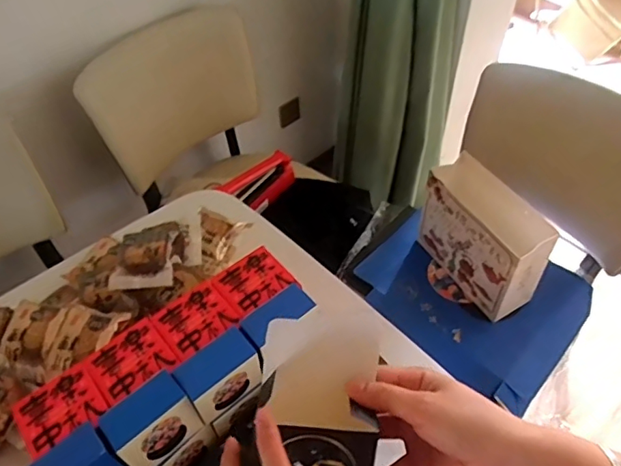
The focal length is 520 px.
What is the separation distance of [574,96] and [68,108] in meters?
1.095

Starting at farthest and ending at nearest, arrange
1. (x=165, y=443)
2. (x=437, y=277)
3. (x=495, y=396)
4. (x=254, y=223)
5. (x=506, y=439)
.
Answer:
(x=437, y=277) → (x=495, y=396) → (x=254, y=223) → (x=165, y=443) → (x=506, y=439)

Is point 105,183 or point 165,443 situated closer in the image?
point 165,443

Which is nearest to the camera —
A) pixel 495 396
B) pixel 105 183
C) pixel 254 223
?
pixel 254 223

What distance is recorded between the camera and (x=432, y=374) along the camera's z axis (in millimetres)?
383

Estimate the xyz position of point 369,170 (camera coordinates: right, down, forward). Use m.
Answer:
(0.185, -0.196, 1.631)

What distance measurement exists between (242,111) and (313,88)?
0.395 metres

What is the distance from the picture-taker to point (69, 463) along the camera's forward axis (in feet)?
1.689

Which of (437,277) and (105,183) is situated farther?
(105,183)

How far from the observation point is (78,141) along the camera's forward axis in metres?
1.262

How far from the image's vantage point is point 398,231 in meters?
1.219

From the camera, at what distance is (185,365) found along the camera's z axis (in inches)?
22.59

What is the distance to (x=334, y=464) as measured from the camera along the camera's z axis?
0.358 meters

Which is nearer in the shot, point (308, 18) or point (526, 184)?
point (526, 184)

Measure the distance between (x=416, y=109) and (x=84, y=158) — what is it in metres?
0.880

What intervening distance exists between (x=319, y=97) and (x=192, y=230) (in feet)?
3.267

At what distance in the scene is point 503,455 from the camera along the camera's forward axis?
34.5 cm

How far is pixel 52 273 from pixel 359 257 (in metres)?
0.655

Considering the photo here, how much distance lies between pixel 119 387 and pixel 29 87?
2.842 feet

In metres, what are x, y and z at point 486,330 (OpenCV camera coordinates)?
(0.354, 0.195, 1.045)

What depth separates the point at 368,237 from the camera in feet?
4.202

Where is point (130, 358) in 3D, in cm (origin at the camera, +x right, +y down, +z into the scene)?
(-20.8, 14.4, 59.9)

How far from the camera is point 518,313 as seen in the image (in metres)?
1.063
